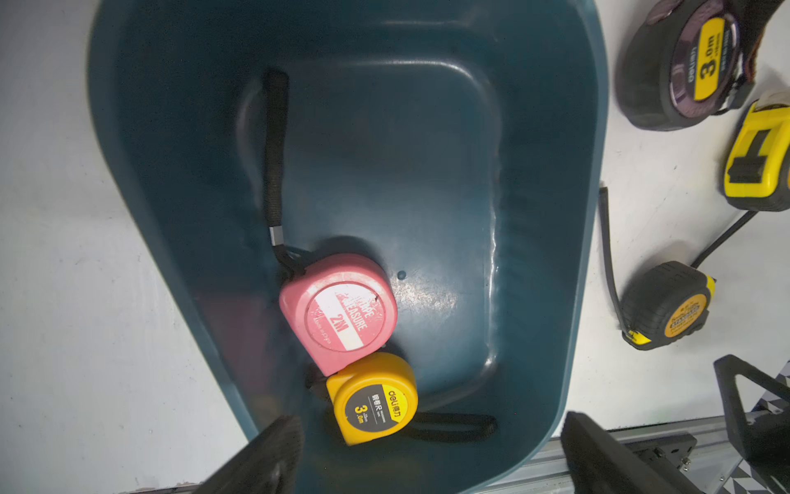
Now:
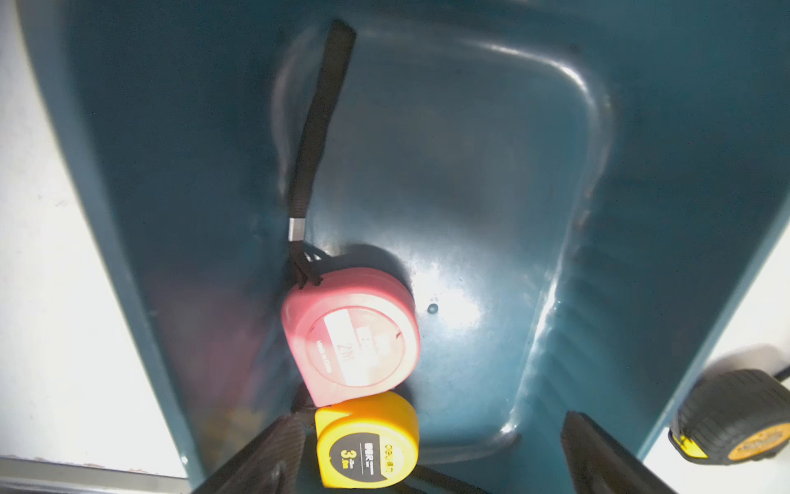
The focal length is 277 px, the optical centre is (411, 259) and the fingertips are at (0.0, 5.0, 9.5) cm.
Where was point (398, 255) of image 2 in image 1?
[363, 238]
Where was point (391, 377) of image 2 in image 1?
[380, 335]
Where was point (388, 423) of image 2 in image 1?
[386, 374]
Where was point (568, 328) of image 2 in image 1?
[511, 264]
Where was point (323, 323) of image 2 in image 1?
[315, 303]
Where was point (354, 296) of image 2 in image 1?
[334, 275]
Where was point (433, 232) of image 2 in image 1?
[386, 213]
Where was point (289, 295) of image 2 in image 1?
[282, 288]
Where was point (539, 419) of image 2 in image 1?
[510, 346]
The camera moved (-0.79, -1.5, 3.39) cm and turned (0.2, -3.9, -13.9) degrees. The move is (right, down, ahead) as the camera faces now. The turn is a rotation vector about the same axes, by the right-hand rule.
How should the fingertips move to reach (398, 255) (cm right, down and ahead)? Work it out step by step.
Same point in image 1: (363, 238)
Lens distortion: small
With the camera's turn undone = (363, 238) rotated by (-0.2, 3.9, 13.9) degrees = (388, 231)
Parallax in y = 231 - 255 = -24 px
Pixels from centre = 231 - 259 = -28 px
Depth = (focal length * move down - pixels from centre * move ahead) / parallax = (277 * (-1.5) - (-28) * 3.39) / (-24) = (-415.5 - (-94.92)) / (-24) = -320.58 / (-24) = 13.4 cm
Right of the camera = (x - centre x) * depth / focal length = (398 - 411) * 13.4 / 277 = -0.6 cm
Down from the camera = (y - centre y) * depth / focal length = (255 - 259) * 13.4 / 277 = -0.2 cm
From the fingertips = (right, down, depth) - fingertips = (-0.6, -0.2, 13.4) - (0.0, 5.0, 9.5) = (-0.6, -5.2, 3.9) cm
If I closed now, would that point be between the fingertips? no
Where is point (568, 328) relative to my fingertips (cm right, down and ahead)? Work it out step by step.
Same point in image 1: (511, 264)
Lens distortion: small
With the camera's turn undone = (511, 264) rotated by (-0.2, 3.9, 13.9) degrees = (528, 292)
Parallax in x = 528 - 568 = -40 px
Pixels from centre = 528 - 411 = 117 px
Depth = (focal length * move right - pixels from centre * move ahead) / parallax = (277 * (-0.79) - 117 * 3.39) / (-40) = (-218.83 - 396.63) / (-40) = -615.46 / (-40) = 15.4 cm
Right of the camera ≈ 8.7 cm
Down from the camera ≈ 3.6 cm
From the fingertips = (right, down, depth) - fingertips = (8.7, 3.6, 15.4) - (0.0, 5.0, 9.5) = (8.7, -1.4, 5.9) cm
If I closed now, would that point be between the fingertips? no
